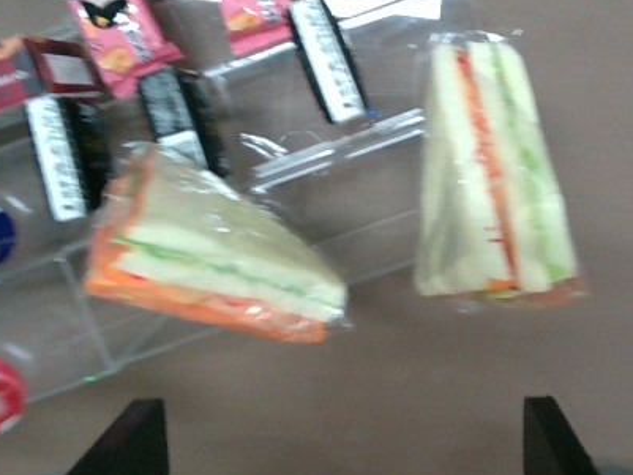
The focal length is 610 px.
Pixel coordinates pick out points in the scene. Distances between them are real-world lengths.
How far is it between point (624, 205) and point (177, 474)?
0.454 m

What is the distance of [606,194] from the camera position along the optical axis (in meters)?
0.482

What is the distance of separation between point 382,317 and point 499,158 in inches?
10.50

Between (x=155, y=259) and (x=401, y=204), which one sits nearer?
(x=155, y=259)

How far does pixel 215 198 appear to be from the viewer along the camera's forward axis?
12.46 inches

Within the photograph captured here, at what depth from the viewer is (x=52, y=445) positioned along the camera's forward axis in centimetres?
57.5

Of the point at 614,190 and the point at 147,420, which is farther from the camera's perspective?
the point at 614,190

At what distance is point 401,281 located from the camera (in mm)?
515

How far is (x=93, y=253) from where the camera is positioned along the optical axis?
27.9cm

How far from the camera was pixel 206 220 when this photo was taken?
28.9 cm

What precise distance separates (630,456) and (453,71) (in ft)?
1.350

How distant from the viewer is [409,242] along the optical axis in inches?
19.97

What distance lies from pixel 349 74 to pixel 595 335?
0.325 m

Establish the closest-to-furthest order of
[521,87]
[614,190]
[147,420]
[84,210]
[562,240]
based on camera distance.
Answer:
[147,420]
[562,240]
[521,87]
[84,210]
[614,190]

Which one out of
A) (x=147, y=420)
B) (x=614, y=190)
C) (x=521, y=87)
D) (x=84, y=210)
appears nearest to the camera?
(x=147, y=420)

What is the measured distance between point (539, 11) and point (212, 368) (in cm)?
40.5

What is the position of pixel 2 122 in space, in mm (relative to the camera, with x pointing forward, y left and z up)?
(444, 217, 81)

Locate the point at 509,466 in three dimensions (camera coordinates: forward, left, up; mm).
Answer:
(538, -172, -204)

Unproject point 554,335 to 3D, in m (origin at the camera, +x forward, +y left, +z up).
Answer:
(0.510, -0.205, -0.085)

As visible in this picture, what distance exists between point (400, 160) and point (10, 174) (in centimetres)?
30.6

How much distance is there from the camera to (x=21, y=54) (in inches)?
15.63

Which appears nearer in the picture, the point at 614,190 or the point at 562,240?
the point at 562,240

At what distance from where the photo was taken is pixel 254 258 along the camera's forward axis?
30.3 cm
